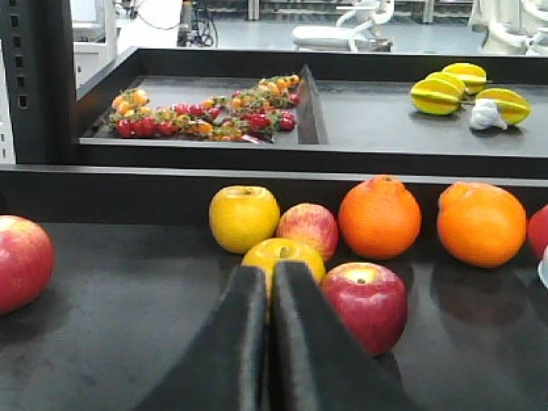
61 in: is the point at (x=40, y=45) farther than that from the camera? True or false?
False.
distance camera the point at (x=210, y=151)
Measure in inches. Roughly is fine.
36 in.
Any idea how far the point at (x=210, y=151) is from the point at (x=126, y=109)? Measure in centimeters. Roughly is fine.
38 cm.
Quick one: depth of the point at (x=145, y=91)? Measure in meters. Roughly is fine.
1.43 m.
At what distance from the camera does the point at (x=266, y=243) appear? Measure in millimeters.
643 mm.
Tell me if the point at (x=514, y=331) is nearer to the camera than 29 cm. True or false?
False.
